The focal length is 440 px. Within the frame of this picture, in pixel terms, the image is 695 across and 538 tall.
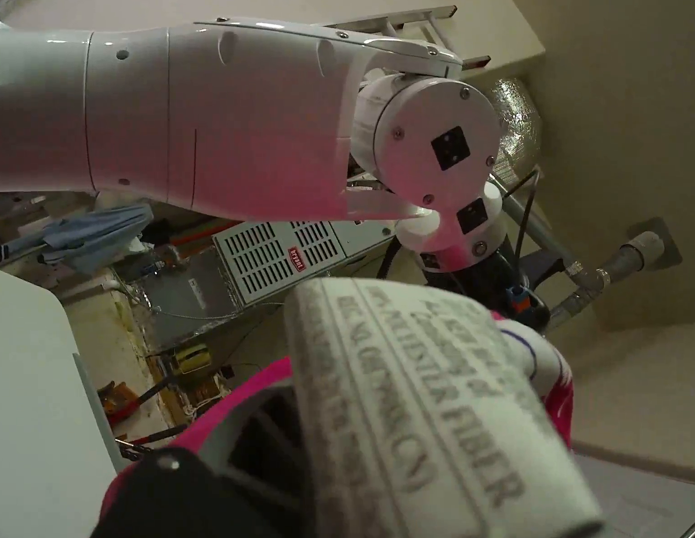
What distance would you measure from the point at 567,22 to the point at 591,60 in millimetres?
256

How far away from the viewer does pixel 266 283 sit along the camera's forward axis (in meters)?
1.941

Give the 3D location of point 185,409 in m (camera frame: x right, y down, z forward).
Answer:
(-0.716, 0.625, 1.897)

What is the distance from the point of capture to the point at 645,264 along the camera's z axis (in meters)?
2.278

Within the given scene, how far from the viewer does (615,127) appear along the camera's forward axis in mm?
2270

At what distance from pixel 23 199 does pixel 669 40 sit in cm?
285.2

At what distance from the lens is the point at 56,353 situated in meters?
0.656

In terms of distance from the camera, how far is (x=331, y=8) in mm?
2118

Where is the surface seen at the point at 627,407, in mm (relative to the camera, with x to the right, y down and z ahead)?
(1254, 625, 1860)

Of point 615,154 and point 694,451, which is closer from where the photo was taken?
point 694,451

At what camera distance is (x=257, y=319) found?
7.934 ft

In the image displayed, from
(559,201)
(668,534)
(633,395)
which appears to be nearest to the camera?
(668,534)

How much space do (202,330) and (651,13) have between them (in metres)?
2.571

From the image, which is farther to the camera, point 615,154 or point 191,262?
point 615,154

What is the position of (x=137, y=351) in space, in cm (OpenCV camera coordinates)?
(-87.1, 34.6, 176.7)

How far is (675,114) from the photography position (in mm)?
1932

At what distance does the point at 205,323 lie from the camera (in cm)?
198.7

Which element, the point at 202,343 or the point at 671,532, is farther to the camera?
the point at 202,343

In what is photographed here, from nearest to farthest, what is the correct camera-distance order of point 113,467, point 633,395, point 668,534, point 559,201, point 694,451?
1. point 113,467
2. point 668,534
3. point 694,451
4. point 633,395
5. point 559,201

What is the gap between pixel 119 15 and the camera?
185.6cm

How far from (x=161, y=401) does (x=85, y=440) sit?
120.3 cm

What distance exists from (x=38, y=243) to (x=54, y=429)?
129.9 cm

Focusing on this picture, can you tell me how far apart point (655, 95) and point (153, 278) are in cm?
258.5
